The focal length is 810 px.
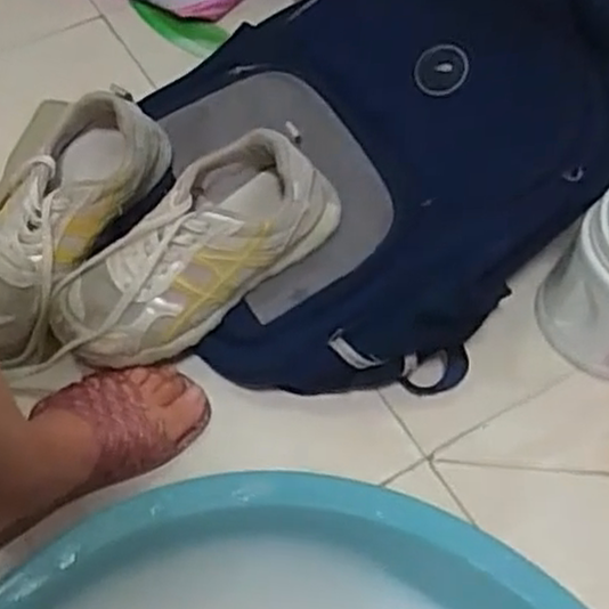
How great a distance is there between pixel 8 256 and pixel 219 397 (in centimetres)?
21.2

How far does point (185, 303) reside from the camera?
2.046 ft

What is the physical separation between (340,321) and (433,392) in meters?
0.11

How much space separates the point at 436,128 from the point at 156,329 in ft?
1.01

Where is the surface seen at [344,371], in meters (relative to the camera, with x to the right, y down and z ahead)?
(0.029, 0.050, 0.647)

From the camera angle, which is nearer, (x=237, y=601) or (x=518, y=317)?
(x=237, y=601)

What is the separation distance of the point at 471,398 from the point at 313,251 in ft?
0.57

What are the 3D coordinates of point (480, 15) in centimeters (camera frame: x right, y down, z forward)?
(15.0, -24.9, 69.9)

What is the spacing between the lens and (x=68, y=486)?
22.08 inches

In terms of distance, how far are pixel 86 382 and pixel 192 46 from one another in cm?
43.9

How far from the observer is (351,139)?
28.96 inches

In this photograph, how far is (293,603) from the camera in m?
0.48

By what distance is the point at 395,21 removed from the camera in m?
0.73

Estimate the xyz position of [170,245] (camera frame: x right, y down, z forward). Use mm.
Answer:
(-104, -46, 619)

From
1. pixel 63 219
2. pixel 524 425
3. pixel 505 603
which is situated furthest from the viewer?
pixel 524 425

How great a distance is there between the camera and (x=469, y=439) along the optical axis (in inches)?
27.05

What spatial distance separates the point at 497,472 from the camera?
0.68 metres

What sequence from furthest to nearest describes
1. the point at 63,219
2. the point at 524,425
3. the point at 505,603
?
the point at 524,425
the point at 63,219
the point at 505,603

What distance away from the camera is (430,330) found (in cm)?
63.6

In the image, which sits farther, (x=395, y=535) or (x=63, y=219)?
(x=63, y=219)

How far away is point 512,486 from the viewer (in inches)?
26.60

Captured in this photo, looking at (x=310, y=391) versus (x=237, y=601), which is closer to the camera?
(x=237, y=601)

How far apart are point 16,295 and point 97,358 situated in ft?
0.28
